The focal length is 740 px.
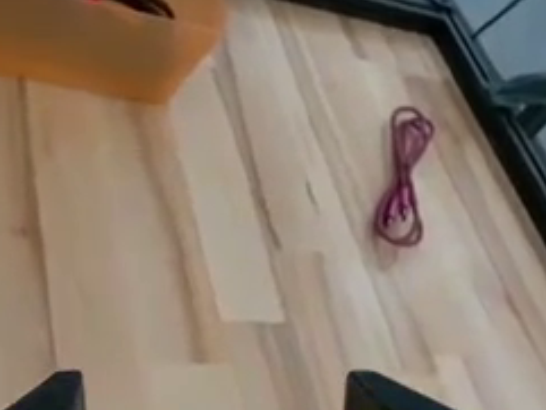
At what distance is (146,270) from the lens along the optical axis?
38.3 centimetres

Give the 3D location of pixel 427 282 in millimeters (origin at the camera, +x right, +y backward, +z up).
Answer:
(96, -490, -51)

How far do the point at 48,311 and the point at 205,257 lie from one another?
102 mm

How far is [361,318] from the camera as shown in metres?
0.44

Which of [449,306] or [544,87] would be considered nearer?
[449,306]

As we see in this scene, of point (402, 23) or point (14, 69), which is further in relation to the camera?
point (402, 23)

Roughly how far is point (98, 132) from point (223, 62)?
5.35 inches

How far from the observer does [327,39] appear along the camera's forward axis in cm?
62.3

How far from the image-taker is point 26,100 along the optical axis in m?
0.42

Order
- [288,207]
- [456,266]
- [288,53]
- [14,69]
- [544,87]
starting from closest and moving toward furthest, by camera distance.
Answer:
[14,69] < [288,207] < [456,266] < [288,53] < [544,87]

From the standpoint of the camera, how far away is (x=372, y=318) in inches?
17.50

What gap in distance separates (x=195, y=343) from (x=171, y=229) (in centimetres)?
7.1

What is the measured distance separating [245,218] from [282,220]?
0.03m

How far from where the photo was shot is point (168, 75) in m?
0.45

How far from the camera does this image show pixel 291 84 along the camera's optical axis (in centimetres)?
55.8

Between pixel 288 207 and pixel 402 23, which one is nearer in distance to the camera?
pixel 288 207

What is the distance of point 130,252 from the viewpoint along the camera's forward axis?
38.6cm

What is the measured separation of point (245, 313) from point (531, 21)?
3.11 metres

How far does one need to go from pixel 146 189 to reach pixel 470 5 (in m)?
2.84

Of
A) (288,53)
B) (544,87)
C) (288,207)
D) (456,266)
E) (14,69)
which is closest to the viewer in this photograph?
(14,69)

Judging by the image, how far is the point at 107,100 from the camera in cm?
45.1

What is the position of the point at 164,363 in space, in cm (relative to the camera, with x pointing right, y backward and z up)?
(-5.4, -35.2, -7.8)

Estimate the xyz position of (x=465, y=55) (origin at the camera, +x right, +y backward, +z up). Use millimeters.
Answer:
(162, -684, 127)
